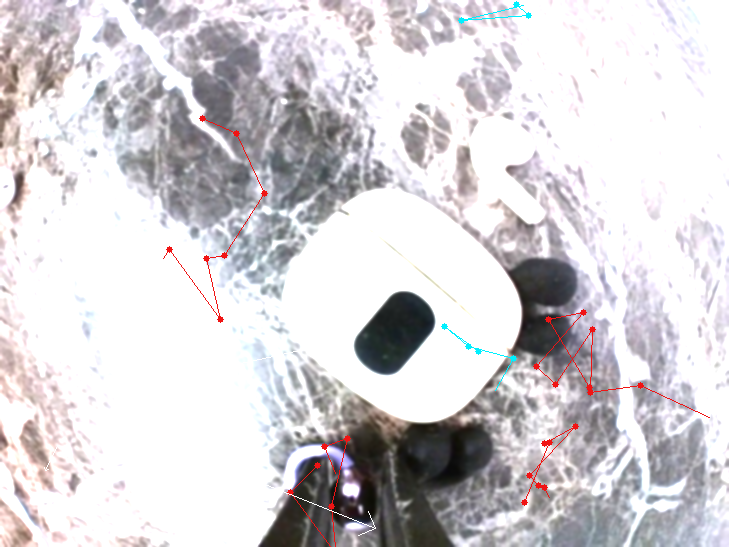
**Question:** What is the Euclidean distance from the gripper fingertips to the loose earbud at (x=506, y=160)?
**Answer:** ~92 millimeters.

